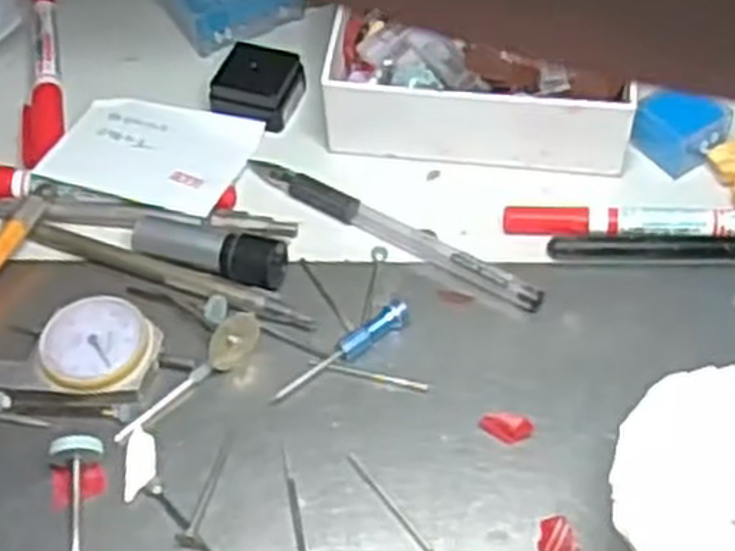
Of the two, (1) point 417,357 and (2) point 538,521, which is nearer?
(2) point 538,521

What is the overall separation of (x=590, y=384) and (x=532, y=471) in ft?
0.128

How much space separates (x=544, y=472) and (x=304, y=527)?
0.080 metres

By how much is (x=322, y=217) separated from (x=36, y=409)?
0.130m

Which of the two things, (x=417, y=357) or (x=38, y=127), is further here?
(x=38, y=127)

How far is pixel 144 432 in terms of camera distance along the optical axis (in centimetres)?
35.9

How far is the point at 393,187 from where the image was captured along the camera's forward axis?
1.418 ft

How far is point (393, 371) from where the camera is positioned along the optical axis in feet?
1.224

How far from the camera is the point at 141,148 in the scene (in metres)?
0.440

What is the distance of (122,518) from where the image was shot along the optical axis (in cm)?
34.0

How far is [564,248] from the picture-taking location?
0.404m

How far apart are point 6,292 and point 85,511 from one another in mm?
107

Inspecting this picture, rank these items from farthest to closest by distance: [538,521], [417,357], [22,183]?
[22,183]
[417,357]
[538,521]

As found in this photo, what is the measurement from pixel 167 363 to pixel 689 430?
18.3 centimetres

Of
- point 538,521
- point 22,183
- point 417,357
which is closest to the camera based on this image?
point 538,521

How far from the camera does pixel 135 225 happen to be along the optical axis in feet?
1.348

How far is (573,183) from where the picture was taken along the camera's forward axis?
42.8cm

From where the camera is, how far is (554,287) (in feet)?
1.289

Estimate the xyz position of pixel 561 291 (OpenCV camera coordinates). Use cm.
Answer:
(7.3, 0.6, 39.1)

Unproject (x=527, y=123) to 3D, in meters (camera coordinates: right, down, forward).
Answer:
(0.065, -0.062, 0.423)

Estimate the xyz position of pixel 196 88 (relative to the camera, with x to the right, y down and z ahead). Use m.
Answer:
(-0.078, -0.085, 0.474)

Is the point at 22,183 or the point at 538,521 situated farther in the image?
the point at 22,183

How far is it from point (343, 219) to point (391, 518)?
130mm
